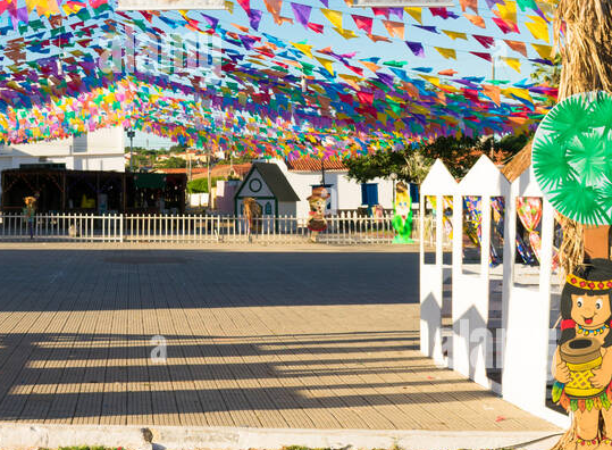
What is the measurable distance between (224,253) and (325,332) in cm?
1256

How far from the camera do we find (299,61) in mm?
17589

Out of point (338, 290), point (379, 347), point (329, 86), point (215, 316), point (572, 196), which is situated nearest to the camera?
point (572, 196)

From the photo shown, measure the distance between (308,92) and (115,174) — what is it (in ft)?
51.7

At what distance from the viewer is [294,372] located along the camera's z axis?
355 inches

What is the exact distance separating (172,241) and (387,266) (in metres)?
8.08

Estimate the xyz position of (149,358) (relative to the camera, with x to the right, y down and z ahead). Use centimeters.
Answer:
(-158, 134, 934)

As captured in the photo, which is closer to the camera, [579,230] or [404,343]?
[579,230]

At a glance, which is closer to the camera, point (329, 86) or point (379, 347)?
point (379, 347)

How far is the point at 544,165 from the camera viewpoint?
6.68m

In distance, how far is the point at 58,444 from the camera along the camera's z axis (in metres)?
6.38

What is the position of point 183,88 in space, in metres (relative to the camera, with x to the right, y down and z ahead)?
(-3.22, -3.60, 24.06)

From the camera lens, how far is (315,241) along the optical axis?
28.3 meters

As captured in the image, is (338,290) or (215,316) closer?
(215,316)

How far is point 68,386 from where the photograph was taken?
7.89m

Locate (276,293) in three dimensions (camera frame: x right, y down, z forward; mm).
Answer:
(-510, 1111, 15491)

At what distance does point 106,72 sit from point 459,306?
1534 centimetres

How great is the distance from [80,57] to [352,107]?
20.8 feet

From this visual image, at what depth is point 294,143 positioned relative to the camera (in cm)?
3328

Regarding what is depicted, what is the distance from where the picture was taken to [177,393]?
25.8 feet

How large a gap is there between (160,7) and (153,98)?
2068cm

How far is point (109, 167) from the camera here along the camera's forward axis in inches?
1988

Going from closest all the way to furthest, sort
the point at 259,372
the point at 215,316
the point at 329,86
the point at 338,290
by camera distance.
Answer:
the point at 259,372
the point at 215,316
the point at 338,290
the point at 329,86
